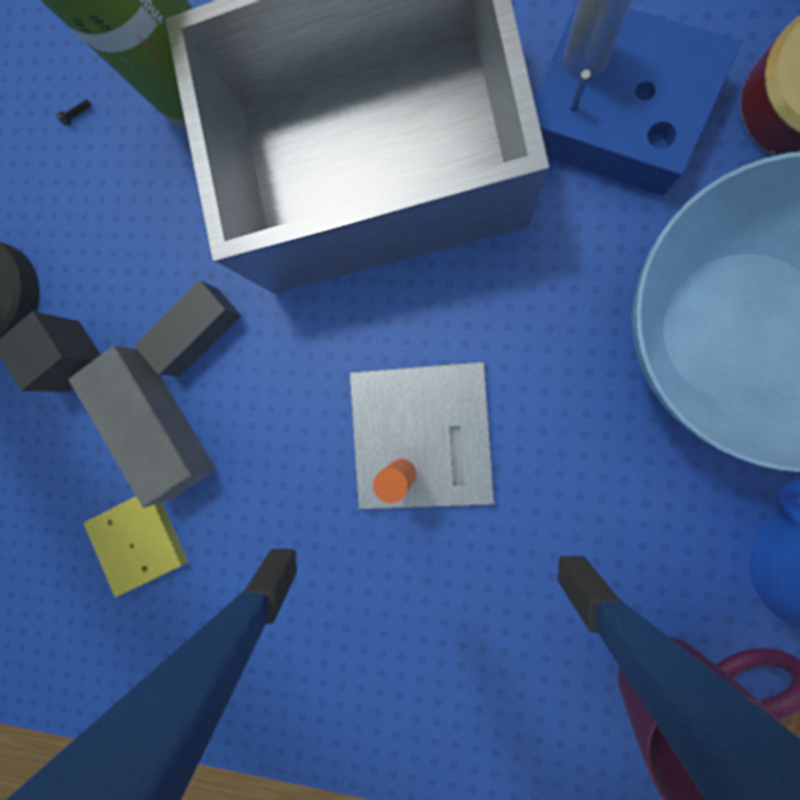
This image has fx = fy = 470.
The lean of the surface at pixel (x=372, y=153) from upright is 90°.
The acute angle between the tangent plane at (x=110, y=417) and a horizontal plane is 0°.
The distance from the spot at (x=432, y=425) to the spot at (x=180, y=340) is 19 centimeters.
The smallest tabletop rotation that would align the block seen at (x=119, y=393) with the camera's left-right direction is 57°.
